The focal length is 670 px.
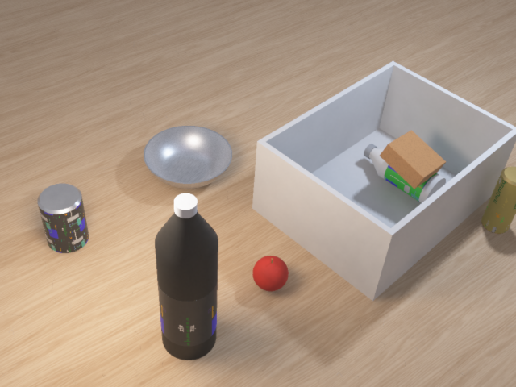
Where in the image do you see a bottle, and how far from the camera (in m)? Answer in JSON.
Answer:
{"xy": [187, 280], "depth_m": 0.910}

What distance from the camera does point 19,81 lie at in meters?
1.552

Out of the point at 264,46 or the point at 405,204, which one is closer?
the point at 405,204

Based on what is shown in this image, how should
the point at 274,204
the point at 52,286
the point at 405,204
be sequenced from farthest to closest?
the point at 405,204
the point at 274,204
the point at 52,286

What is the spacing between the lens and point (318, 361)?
1.062 metres

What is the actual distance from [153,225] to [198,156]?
208 millimetres

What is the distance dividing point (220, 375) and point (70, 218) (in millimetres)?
368

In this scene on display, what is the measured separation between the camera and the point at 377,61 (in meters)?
1.700

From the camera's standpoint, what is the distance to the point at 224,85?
1589 mm

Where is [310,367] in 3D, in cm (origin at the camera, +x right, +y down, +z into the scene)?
(8.4, 27.5, 105.4)

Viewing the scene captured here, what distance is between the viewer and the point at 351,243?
1.121 meters

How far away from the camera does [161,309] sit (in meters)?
0.992

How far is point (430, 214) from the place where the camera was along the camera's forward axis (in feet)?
3.695

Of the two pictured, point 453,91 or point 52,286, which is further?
point 453,91

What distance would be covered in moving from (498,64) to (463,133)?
1.613 ft

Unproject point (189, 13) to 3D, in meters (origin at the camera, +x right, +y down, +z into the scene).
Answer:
(-0.186, -0.493, 1.820)

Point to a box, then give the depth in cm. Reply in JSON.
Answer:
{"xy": [412, 159], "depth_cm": 125.6}

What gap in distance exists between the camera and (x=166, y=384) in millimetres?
1018

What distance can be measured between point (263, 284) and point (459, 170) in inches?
20.79
